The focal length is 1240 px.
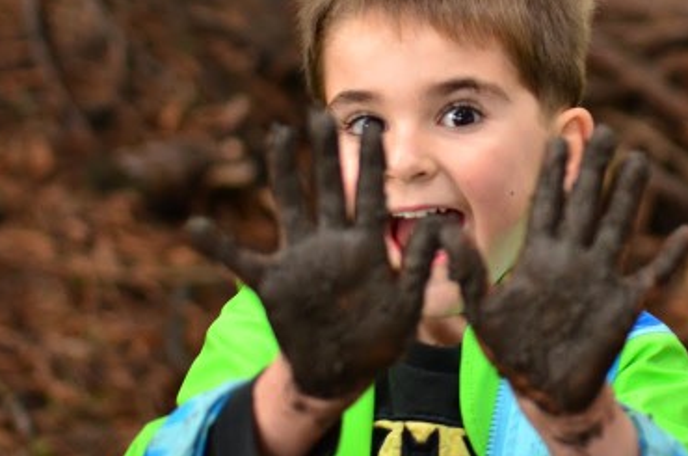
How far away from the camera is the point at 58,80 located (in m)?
4.91

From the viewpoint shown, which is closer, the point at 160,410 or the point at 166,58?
the point at 160,410

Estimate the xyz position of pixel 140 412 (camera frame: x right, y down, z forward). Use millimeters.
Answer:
(-605, 550, 3866)

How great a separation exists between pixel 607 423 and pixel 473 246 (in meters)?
0.25

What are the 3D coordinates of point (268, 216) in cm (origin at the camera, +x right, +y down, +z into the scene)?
(-28, -4, 482)

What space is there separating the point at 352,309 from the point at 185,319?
2922mm

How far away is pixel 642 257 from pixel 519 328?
3.78m

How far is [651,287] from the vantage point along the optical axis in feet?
4.27

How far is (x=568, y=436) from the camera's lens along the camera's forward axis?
1.36 metres

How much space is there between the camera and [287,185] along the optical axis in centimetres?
137

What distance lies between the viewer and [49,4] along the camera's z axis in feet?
17.3

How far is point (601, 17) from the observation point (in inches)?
258

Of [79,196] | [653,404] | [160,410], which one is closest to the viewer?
[653,404]

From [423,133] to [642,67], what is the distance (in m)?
4.70

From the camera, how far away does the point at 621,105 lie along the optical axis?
5.92 m

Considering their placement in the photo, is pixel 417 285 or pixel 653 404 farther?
pixel 653 404

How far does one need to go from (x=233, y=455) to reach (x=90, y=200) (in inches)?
127

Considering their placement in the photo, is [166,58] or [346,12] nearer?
[346,12]

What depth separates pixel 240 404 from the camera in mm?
1491

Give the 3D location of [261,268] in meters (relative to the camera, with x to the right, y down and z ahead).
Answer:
(-0.09, 0.04, 1.37)

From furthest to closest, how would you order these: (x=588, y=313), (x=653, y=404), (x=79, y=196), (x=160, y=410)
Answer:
(x=79, y=196) > (x=160, y=410) > (x=653, y=404) > (x=588, y=313)

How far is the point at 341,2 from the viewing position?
5.74 feet

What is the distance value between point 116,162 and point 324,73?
2987 millimetres
